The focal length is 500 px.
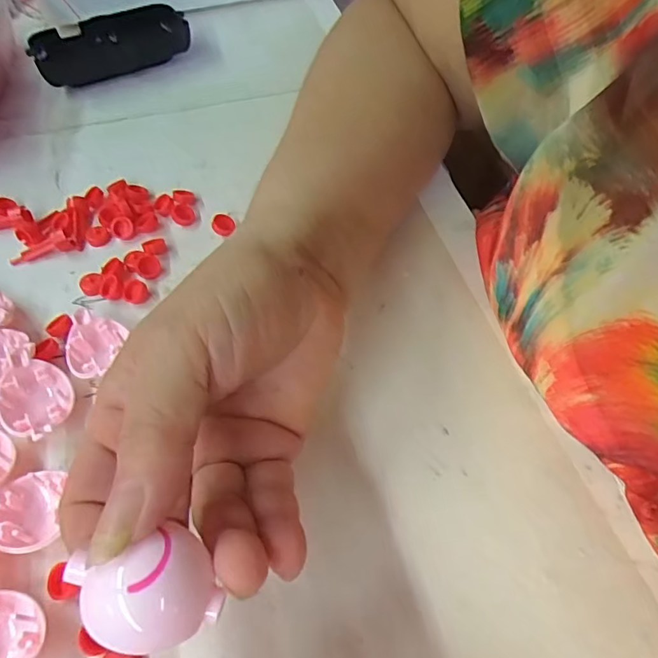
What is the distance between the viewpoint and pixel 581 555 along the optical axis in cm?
19.0

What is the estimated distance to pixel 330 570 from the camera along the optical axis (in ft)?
0.61

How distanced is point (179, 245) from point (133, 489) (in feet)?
0.59

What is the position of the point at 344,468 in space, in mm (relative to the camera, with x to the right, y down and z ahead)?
(6, 57, 207)

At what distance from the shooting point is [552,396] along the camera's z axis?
20.3cm

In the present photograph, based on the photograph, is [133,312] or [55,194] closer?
[133,312]

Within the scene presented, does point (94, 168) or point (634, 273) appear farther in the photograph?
point (94, 168)

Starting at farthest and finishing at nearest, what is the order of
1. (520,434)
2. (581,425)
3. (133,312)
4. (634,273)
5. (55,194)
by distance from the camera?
(55,194) → (133,312) → (520,434) → (581,425) → (634,273)

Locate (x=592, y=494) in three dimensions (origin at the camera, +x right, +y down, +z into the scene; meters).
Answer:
(0.107, 0.067, 0.205)

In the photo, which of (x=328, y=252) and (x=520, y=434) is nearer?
(x=328, y=252)

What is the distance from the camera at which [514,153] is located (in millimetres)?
268

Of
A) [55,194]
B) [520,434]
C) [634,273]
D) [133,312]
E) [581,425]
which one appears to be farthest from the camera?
[55,194]

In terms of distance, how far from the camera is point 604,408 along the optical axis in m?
0.18

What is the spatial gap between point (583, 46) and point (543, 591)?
20.6 centimetres

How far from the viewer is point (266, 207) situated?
7.36 inches

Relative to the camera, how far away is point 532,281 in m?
0.21

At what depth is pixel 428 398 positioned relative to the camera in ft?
0.76

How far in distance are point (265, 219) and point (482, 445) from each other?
12.9 centimetres

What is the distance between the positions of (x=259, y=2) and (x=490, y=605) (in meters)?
0.49

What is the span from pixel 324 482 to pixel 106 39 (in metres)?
0.38

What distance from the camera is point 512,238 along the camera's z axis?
0.21 meters

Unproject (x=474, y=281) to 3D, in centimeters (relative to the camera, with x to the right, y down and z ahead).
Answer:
(8.6, -2.8, 29.9)

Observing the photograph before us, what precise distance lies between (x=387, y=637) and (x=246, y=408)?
0.09 m
